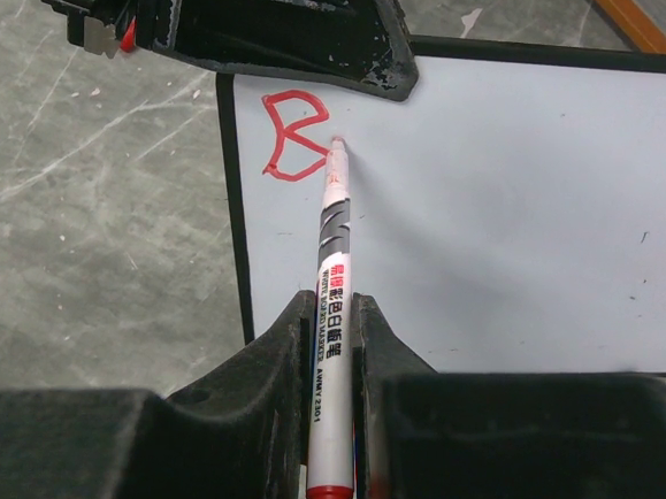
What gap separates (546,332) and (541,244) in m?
0.078

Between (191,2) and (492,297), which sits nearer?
(191,2)

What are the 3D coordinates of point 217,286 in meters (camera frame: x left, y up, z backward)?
(0.075, -0.025, -0.333)

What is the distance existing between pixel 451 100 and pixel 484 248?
0.081m

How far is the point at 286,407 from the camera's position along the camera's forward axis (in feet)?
0.295

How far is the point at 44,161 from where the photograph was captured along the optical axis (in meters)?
0.336

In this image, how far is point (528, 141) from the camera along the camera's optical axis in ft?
0.609

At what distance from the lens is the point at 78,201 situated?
1.096ft

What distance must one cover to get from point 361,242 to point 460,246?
0.150ft

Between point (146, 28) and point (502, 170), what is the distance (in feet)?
0.443

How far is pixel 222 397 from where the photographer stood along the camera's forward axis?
0.260 feet

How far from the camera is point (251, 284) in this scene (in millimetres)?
244

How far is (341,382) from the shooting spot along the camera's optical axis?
12.3 cm

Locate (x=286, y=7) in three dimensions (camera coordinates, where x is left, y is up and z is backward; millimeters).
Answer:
(13, 69, -142)

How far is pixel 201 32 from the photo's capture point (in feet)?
0.462

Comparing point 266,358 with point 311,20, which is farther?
point 311,20

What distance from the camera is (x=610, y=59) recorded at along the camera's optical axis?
0.163 metres

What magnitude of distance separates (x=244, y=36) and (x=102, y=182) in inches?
9.04

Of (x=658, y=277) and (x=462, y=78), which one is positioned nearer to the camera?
(x=462, y=78)

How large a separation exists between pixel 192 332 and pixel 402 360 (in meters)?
0.256

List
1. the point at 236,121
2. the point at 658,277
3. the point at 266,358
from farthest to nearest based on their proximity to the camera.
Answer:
the point at 658,277, the point at 236,121, the point at 266,358

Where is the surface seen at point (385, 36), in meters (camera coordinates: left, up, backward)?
(-0.016, 0.065, -0.151)

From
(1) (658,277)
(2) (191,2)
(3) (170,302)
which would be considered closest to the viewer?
(2) (191,2)
